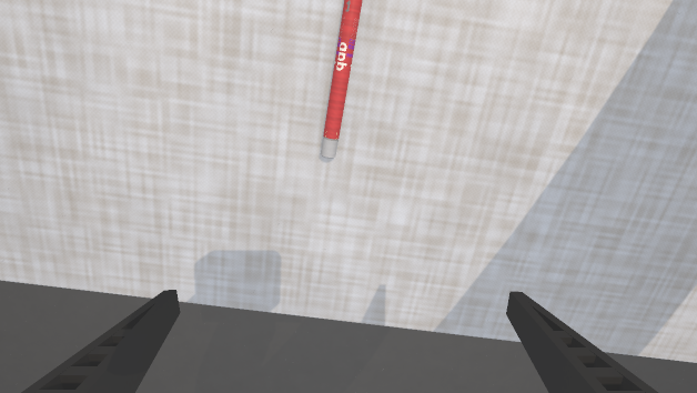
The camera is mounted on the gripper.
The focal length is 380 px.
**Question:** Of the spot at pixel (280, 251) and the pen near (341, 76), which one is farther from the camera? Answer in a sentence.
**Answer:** Of the pen near (341, 76) and the spot at pixel (280, 251), the more distant from the viewpoint is the spot at pixel (280, 251).

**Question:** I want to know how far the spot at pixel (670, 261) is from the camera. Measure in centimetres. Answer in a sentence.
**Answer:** The spot at pixel (670, 261) lies at roughly 23.1 cm from the camera.

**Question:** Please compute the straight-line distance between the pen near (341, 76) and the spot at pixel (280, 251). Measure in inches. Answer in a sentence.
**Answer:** The real-world distance between the pen near (341, 76) and the spot at pixel (280, 251) is approximately 4.2 in.

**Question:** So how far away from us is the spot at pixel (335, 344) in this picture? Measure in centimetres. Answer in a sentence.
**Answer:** In camera coordinates, the spot at pixel (335, 344) has a depth of 129.6 cm.

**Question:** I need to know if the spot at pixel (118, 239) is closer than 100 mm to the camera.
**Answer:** Nope

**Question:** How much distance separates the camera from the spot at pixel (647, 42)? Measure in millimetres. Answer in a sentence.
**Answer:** Measured from the camera, the spot at pixel (647, 42) is 186 mm away.

